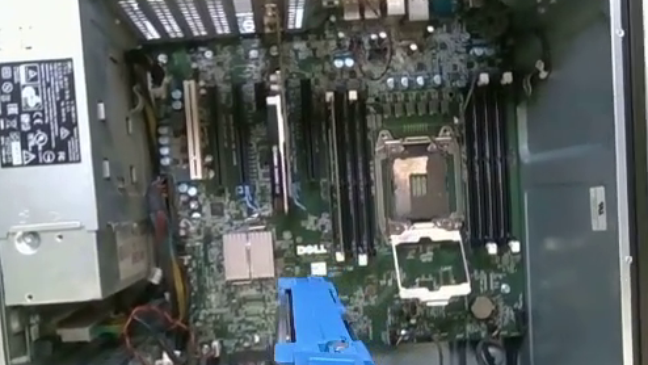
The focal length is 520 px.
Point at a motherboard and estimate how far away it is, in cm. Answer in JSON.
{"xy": [344, 150], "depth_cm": 46.7}
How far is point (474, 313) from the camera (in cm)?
47.6
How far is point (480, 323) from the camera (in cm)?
48.2
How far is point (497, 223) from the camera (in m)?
0.47
